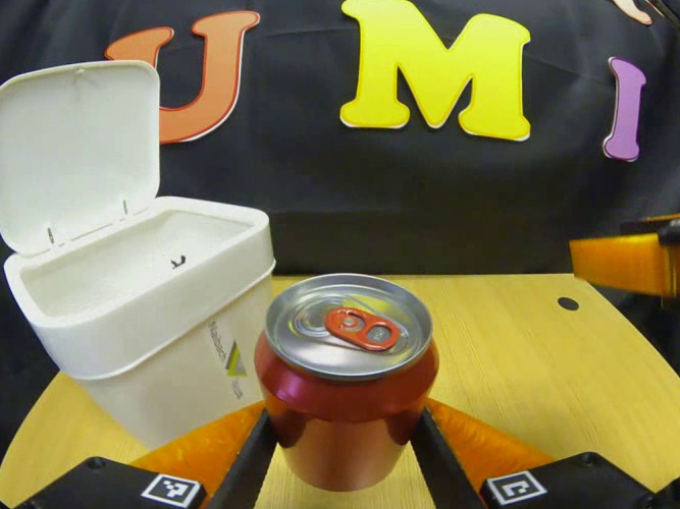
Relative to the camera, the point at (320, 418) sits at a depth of 3.3 inches.
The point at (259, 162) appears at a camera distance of 19.0 inches.
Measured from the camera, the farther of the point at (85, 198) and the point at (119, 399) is the point at (85, 198).
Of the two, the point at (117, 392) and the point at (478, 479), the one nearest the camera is the point at (478, 479).
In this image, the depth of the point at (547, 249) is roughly 23.8 inches.
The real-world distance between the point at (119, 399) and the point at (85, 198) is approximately 7.9 inches.
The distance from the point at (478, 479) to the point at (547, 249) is 26.8 inches.
